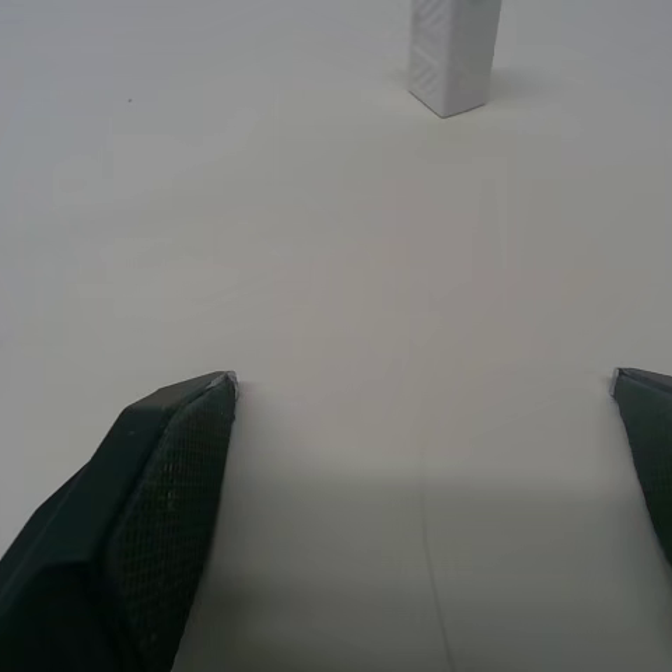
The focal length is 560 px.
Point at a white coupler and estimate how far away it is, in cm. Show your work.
Pixel: (452, 58)
Edges: (408, 57), (492, 59)
Size in pixels = sqrt((492 - 408)**2 + (59 - 57)**2) = 84 px
Physical size ~ 2.4 cm
Depth = focal length * physical size / size in pixels = 560 * 2.4 / 84 = 16.0 cm
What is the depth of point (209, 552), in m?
0.084
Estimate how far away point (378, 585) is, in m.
0.084
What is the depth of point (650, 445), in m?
0.085
